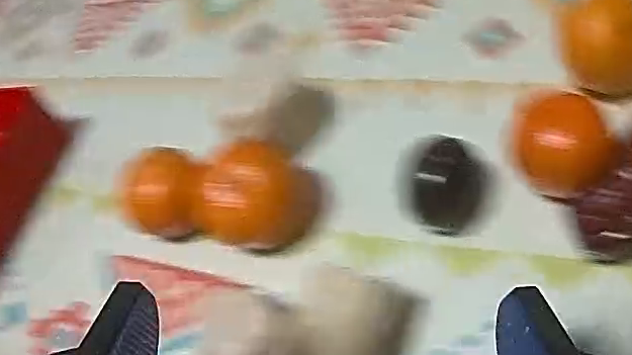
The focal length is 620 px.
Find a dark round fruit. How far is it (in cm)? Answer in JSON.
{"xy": [443, 179], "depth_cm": 18.1}
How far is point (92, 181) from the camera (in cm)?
26.8
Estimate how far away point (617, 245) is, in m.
0.154
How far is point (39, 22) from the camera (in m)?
0.401
